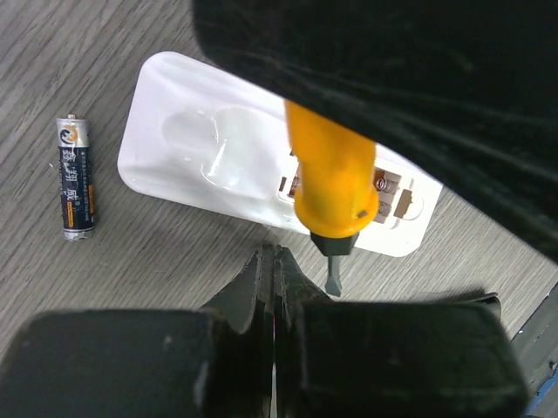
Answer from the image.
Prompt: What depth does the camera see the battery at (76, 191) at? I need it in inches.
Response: Approximately 4.6 inches

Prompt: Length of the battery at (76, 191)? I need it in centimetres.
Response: Approximately 4.2 centimetres

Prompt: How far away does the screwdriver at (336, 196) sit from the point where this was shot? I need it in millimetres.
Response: Approximately 66 millimetres

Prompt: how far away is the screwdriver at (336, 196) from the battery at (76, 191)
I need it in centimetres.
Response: Approximately 9.4 centimetres

